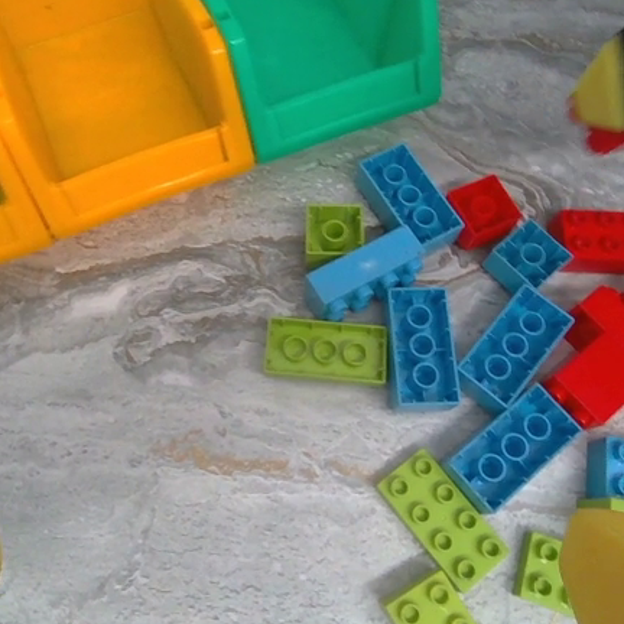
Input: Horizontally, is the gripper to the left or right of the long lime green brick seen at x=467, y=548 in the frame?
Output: Left.
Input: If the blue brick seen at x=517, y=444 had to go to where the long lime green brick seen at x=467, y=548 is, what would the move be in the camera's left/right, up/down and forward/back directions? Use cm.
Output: Left: 2.7 cm; down: 4.9 cm; back: 0.7 cm.
